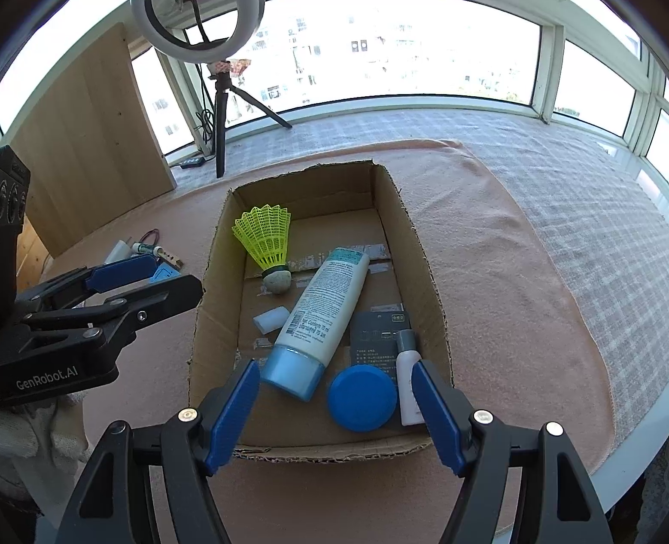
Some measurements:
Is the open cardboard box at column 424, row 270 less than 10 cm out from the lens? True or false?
false
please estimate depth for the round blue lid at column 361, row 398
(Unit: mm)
170 mm
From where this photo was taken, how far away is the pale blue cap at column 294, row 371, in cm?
17.6 cm
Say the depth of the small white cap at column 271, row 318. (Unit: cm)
22.9 cm
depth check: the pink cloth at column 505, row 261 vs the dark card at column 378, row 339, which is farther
the pink cloth
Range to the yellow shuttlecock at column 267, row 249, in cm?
24.5 cm
